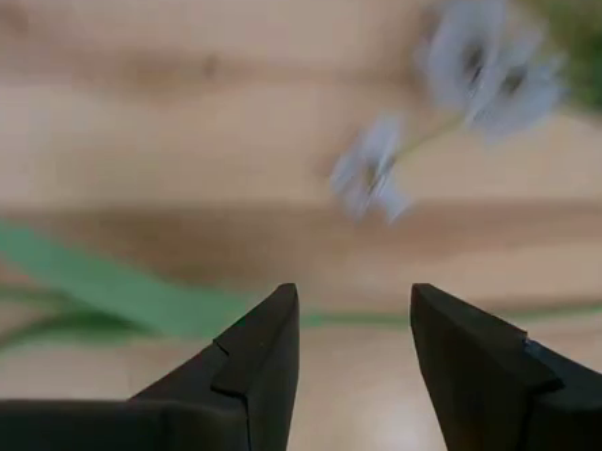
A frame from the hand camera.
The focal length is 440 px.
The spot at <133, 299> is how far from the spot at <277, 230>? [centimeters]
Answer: About 6 centimeters.
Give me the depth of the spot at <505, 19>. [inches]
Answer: About 6 inches.
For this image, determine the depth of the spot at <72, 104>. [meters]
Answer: About 0.13 meters.
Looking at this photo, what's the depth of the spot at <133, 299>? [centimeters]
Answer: 16 centimeters from the camera.
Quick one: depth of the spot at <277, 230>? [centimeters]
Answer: 16 centimeters, roughly.
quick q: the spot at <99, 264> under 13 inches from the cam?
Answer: yep
